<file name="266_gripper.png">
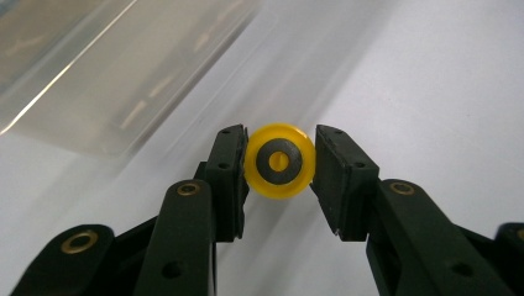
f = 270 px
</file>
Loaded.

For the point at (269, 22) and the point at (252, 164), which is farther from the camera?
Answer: The point at (269, 22)
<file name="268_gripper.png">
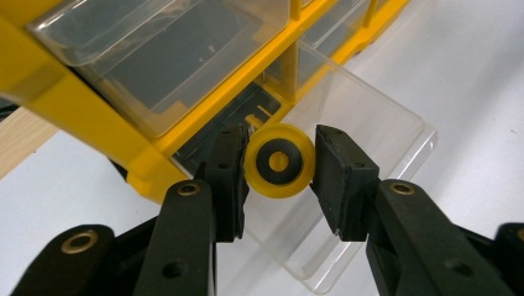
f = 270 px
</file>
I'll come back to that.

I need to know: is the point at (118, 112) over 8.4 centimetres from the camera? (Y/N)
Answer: Y
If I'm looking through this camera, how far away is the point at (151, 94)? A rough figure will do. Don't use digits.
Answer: Twelve centimetres
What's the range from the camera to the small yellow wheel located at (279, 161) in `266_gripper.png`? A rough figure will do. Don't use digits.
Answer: Nine centimetres
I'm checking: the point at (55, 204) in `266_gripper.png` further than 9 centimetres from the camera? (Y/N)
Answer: Y
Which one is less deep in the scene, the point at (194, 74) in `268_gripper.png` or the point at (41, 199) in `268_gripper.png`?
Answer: The point at (194, 74) in `268_gripper.png`
